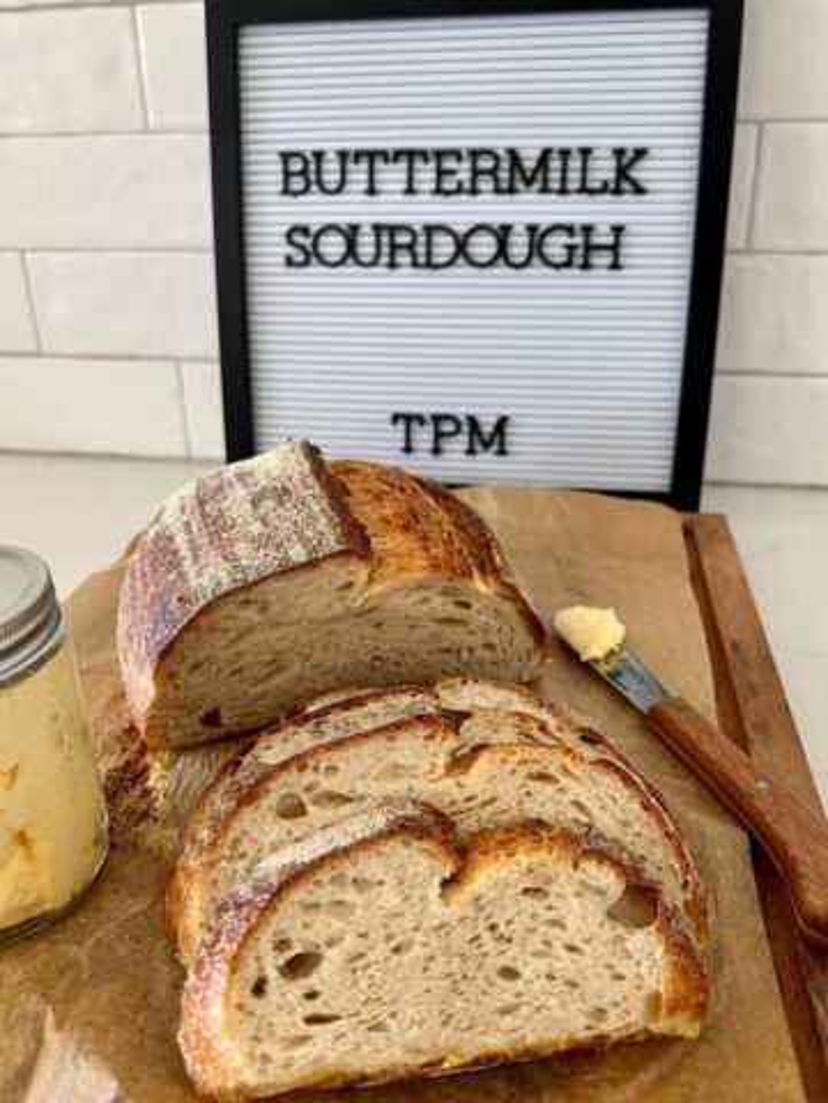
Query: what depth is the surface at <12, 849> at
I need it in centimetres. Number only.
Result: 43.0
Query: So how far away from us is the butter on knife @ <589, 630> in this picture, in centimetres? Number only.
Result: 54.8
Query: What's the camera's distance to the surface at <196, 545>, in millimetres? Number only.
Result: 509
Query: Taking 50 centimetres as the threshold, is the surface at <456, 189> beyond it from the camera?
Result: Yep
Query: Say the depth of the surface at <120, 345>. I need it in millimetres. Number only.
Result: 711
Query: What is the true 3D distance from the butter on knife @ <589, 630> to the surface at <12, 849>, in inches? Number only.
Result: 8.2
